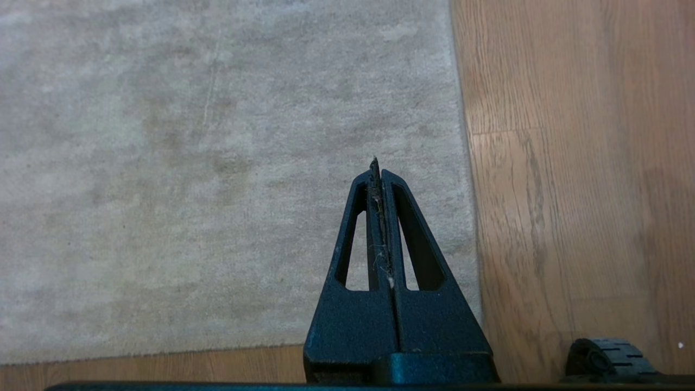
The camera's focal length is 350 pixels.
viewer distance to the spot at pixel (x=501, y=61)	627 mm.
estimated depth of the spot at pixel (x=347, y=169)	624 mm.
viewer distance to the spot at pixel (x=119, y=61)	682 mm.
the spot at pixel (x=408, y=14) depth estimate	643 mm.
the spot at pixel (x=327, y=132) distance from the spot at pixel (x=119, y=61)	438 mm.
